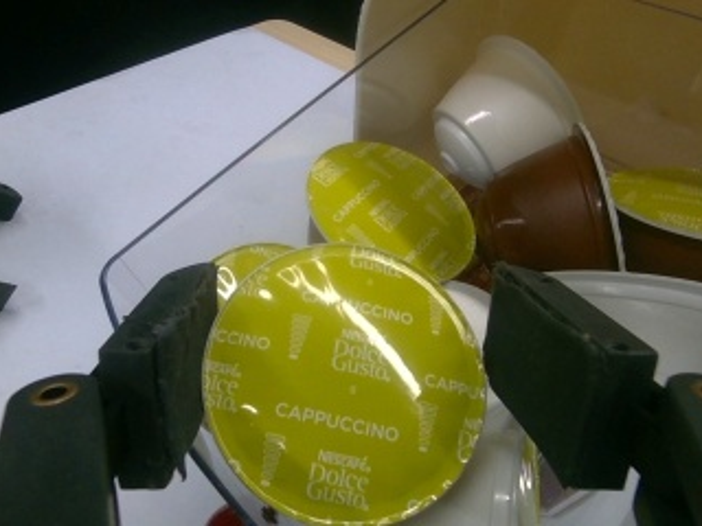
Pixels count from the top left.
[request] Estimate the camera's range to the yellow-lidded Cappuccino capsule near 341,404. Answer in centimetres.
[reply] 7.9
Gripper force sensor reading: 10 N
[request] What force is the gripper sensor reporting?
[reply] The gripper force sensor reports 10 N.
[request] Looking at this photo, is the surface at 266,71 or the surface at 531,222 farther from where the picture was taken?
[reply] surface at 266,71
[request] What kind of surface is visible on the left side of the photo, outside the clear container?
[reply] A white tabletop
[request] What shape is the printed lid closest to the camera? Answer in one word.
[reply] Round
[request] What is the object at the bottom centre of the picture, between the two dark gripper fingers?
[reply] It is a Nescafé Dolce Gusto cappuccino capsule.
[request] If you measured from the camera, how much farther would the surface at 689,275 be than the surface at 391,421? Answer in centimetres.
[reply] 3.8
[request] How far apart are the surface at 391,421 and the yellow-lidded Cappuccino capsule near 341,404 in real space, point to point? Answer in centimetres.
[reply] 0.9
